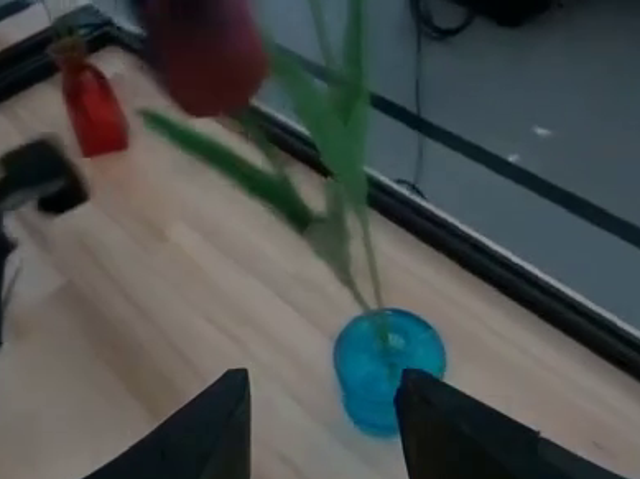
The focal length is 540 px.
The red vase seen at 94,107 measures 4.8 cm across.
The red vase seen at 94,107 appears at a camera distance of 54.9 cm.
